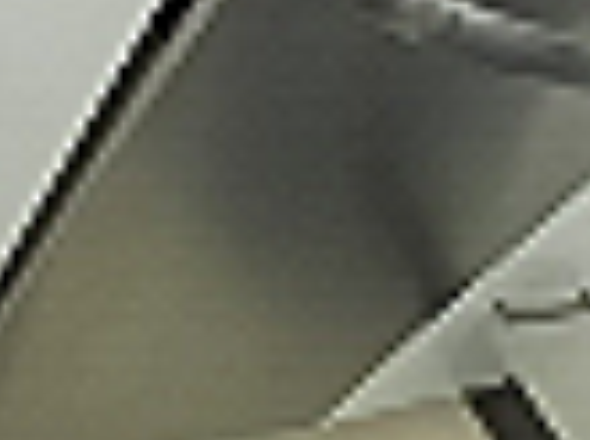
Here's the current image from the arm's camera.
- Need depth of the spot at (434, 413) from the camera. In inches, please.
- 65.4 in
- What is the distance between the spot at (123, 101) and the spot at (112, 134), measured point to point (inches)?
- 1.0 in
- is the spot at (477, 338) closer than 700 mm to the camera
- no
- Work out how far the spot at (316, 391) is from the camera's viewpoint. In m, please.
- 1.192 m
